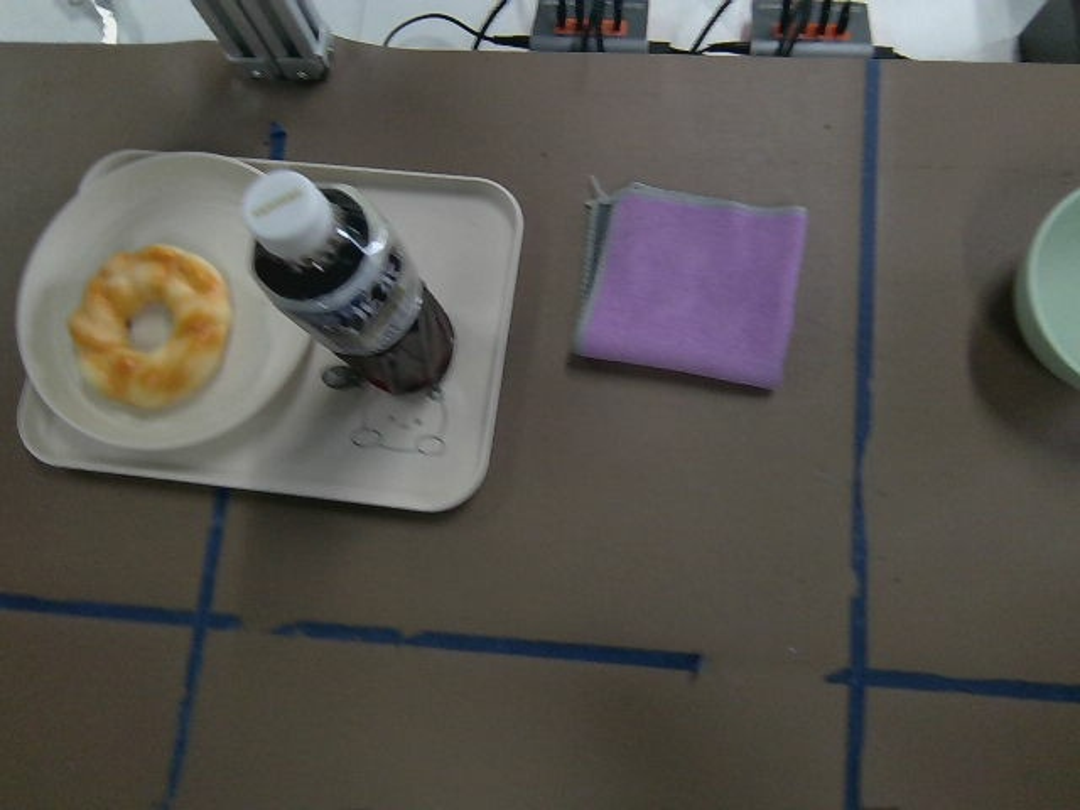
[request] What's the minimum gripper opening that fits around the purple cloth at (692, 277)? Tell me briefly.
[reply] Best guess: 12.9 cm.
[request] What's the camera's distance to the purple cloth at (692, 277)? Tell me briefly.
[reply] It's 48.9 cm away.
